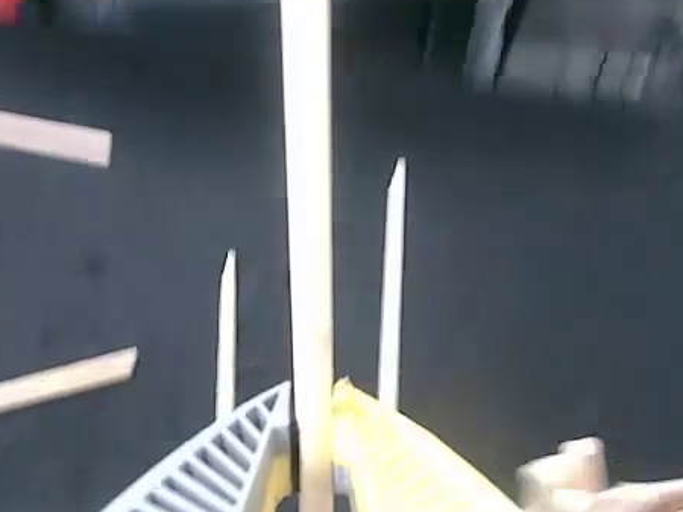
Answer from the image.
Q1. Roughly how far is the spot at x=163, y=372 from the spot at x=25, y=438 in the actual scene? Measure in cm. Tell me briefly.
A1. The estimated distance from the spot at x=25, y=438 to the spot at x=163, y=372 is 7.2 cm.

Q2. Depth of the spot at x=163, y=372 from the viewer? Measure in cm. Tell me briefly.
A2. Measured from the camera, the spot at x=163, y=372 is 35.8 cm away.

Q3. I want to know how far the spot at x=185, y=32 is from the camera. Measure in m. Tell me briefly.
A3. The spot at x=185, y=32 sits 0.490 m from the camera.

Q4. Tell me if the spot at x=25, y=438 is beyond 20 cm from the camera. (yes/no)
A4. Yes.

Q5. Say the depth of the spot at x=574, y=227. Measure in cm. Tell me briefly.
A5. Looking through the camera, the spot at x=574, y=227 is about 41.3 cm away.

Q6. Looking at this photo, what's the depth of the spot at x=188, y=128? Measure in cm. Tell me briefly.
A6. Measured from the camera, the spot at x=188, y=128 is 44.4 cm away.

